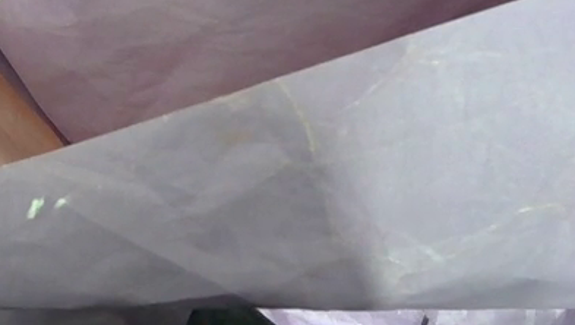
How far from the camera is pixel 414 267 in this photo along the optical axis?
0.281ft

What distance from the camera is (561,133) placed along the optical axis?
0.267 feet

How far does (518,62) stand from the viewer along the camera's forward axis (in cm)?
7.6

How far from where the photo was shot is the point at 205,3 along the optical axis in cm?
13.5

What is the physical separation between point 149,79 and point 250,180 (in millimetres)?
75

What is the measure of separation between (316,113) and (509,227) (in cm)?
3.2

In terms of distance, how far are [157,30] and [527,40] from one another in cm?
8.2

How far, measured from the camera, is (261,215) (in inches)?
3.04

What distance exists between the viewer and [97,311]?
0.271 feet

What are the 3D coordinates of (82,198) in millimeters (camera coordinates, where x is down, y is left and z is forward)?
(4, 24, 71)

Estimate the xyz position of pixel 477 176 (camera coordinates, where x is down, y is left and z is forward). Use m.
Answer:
(0.002, -0.022, 0.081)

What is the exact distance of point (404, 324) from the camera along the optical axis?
16.6cm

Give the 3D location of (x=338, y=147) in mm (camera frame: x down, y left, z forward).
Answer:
(-2, -5, 74)

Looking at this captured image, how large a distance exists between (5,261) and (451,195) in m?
0.055

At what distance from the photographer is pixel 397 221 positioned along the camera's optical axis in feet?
0.264

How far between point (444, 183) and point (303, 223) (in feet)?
0.057

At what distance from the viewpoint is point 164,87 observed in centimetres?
14.2

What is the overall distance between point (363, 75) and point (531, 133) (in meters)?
0.023
